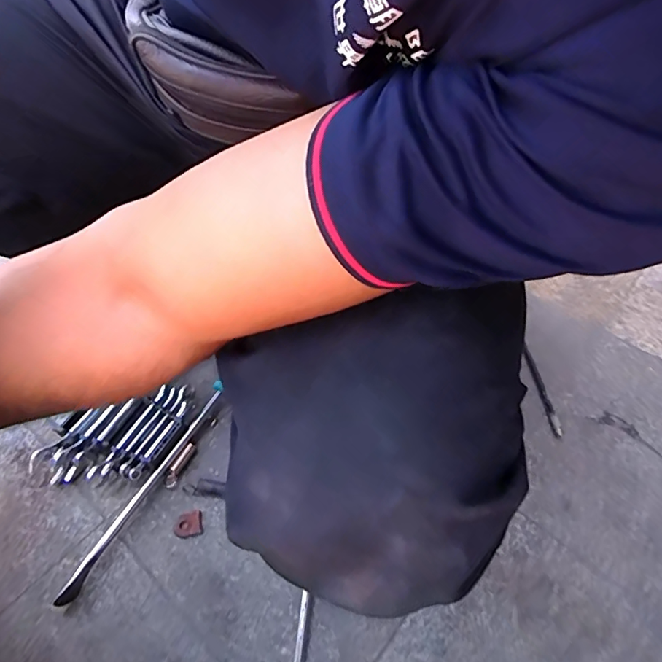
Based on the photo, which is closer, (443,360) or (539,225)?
(539,225)

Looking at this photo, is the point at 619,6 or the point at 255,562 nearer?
the point at 619,6

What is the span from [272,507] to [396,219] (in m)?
0.122

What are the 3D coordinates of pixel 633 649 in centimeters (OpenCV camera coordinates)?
(27.9, 29.5, 44.8)

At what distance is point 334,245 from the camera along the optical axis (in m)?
0.184

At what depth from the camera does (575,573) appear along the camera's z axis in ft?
1.635

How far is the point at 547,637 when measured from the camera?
1.507ft

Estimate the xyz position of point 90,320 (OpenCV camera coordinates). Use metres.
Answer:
(-0.125, -0.005, 0.251)

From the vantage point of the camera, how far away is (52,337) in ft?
0.835

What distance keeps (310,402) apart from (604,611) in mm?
442

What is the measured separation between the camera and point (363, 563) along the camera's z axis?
192 millimetres

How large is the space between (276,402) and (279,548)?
5.8cm

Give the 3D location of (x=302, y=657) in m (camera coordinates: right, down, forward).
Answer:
(-0.027, 0.302, 0.448)

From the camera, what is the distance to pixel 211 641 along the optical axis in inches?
18.13

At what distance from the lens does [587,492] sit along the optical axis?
554mm

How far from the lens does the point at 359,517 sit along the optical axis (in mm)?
186

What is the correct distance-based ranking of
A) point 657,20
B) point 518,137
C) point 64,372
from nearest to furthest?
point 657,20, point 518,137, point 64,372

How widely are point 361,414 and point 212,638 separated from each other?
390mm

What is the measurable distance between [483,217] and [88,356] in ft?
0.679

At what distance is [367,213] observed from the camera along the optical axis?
0.172 metres

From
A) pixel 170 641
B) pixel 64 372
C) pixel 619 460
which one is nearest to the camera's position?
pixel 64 372

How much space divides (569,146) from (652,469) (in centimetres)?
56.7
